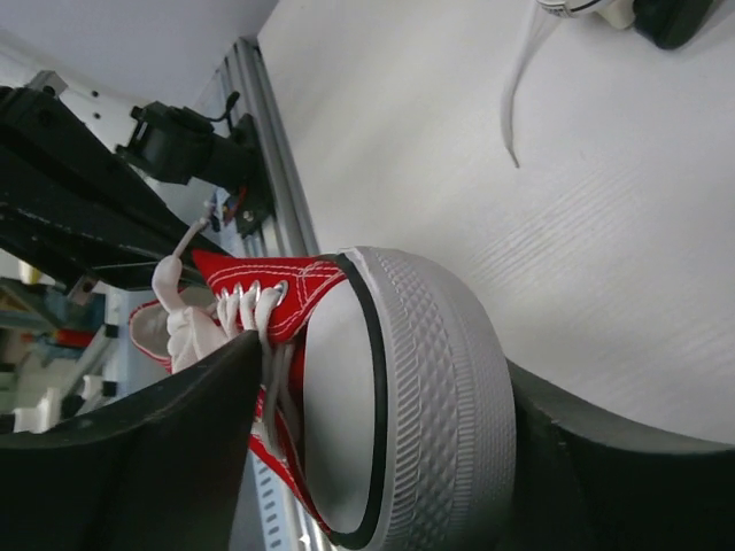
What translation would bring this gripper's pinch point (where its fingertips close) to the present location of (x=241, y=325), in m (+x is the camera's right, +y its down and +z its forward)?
(-0.041, -0.004, 0.012)

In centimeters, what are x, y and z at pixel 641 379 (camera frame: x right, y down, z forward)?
(14.3, 5.2, 23.3)

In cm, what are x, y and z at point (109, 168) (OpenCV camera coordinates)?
(-12.6, -5.4, 21.8)

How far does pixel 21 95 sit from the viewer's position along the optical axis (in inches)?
7.77

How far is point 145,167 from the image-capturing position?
503 mm

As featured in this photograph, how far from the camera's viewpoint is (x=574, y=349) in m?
0.260

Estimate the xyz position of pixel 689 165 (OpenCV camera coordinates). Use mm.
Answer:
(172, -61, 238)

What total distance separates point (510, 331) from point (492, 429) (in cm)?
21.6

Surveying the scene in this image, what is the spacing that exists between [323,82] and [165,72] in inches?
15.94

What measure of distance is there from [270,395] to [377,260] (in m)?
0.059

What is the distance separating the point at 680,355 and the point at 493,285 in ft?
0.381

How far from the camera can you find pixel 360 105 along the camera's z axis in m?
0.466

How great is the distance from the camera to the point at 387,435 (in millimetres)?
86

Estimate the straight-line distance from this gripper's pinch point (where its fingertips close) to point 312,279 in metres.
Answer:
0.031

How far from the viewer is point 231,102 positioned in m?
0.688

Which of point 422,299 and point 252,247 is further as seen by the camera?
point 252,247

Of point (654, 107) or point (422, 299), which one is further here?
point (654, 107)

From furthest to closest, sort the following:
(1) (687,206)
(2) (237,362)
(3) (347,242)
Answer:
(3) (347,242) > (1) (687,206) > (2) (237,362)

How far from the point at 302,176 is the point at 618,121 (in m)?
0.336

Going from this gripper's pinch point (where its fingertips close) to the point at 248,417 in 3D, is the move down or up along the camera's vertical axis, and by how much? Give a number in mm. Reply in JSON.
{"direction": "down", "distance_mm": 19}

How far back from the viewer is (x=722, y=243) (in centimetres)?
22.0

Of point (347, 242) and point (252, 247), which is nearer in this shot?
point (347, 242)

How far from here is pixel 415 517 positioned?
8.4 cm

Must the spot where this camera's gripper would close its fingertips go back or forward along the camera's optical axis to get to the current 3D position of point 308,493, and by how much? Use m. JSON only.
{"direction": "back", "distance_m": 0.031}

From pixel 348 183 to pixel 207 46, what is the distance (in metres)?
0.499

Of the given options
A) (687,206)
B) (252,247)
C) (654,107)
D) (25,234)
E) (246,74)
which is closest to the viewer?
(25,234)

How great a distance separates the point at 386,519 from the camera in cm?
8.5
